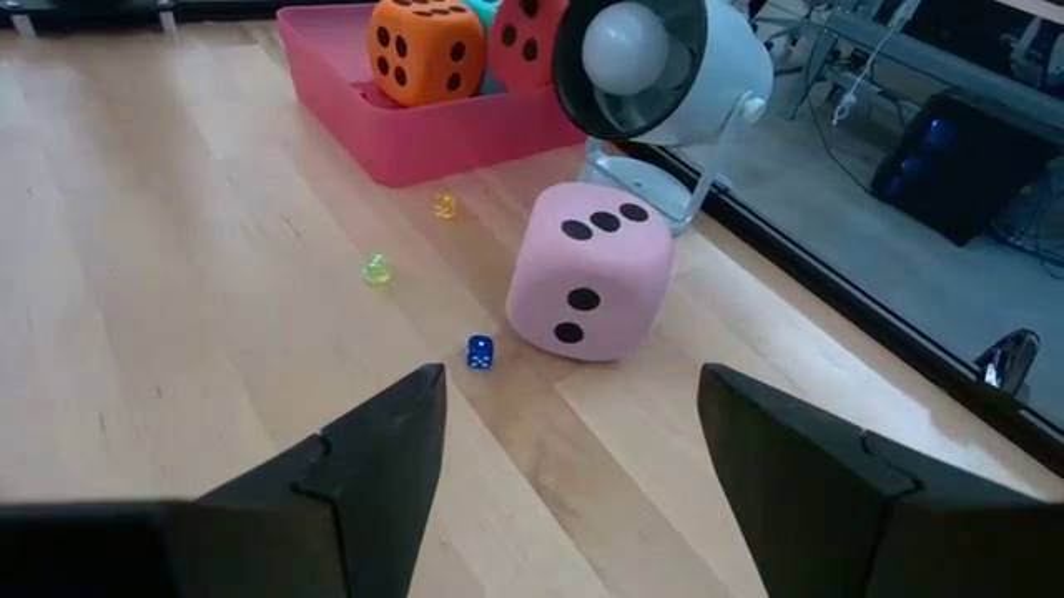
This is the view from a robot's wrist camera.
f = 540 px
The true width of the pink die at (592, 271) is eight centimetres.
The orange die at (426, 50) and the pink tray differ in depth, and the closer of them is the pink tray.
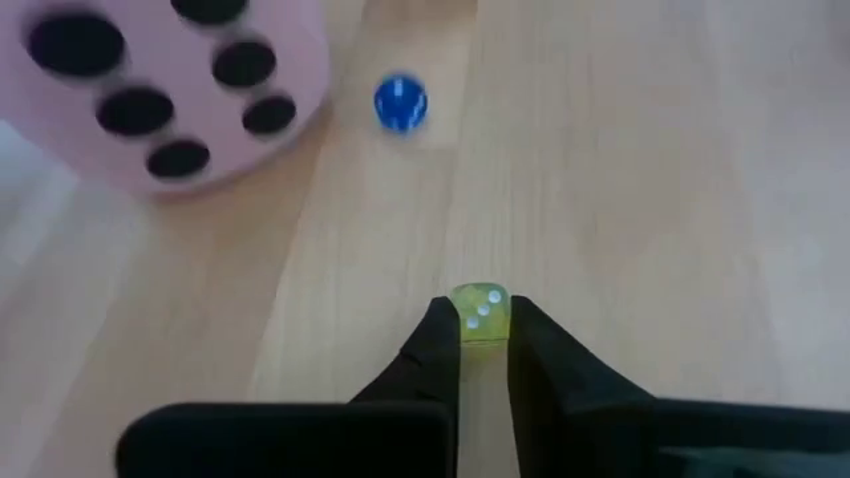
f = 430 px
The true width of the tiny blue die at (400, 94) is two centimetres.
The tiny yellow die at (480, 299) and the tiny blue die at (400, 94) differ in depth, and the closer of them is the tiny yellow die.
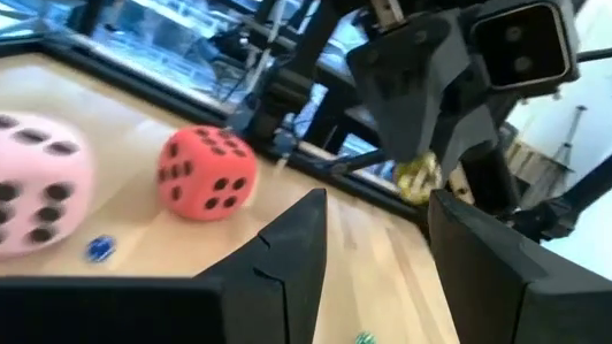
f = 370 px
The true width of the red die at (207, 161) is eleven centimetres.
